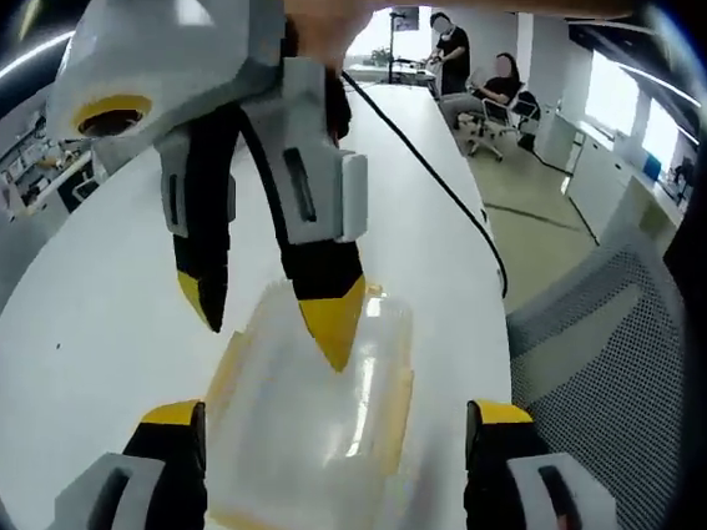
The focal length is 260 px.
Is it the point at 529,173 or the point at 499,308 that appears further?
the point at 529,173

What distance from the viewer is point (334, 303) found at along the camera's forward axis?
0.327ft

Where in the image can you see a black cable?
(437,178)

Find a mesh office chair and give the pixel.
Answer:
[592,353]

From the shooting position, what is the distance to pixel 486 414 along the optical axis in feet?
0.283

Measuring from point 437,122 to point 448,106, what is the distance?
5.775 feet

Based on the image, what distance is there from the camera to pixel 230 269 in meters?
0.309

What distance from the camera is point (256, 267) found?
312mm

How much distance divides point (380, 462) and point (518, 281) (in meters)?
1.444

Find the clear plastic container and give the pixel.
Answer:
(312,434)

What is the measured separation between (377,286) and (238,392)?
18.0 centimetres

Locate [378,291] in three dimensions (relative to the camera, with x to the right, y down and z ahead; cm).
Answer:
(2.7, 2.8, 28.3)

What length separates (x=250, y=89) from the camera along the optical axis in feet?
0.208

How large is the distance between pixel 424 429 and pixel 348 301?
0.156m

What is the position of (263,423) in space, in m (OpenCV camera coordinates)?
(-0.076, 0.133, 0.185)

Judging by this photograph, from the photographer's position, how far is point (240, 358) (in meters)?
0.227

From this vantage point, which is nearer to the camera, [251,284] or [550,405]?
[550,405]

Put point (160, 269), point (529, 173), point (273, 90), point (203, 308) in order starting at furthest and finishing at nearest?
point (529, 173) > point (160, 269) > point (203, 308) > point (273, 90)

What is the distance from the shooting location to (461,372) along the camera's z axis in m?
0.215

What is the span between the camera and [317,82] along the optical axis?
2.63 inches

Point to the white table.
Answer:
(106, 316)
